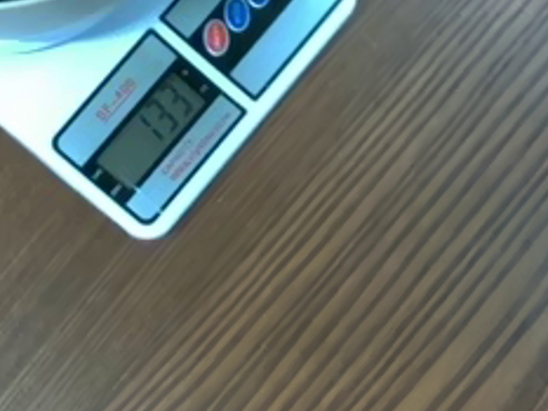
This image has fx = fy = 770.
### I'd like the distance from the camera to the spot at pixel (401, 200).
approx. 0.358 metres

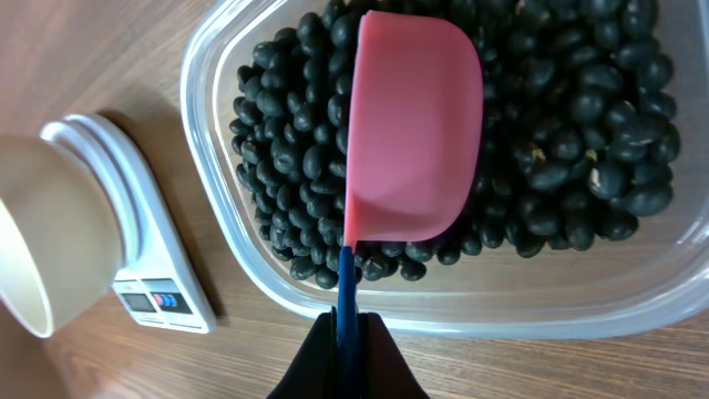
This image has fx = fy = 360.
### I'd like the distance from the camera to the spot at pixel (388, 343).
approx. 0.075 metres

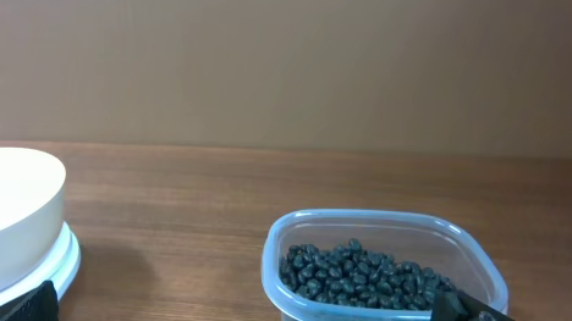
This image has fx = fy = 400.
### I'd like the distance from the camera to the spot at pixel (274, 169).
approx. 0.569 metres

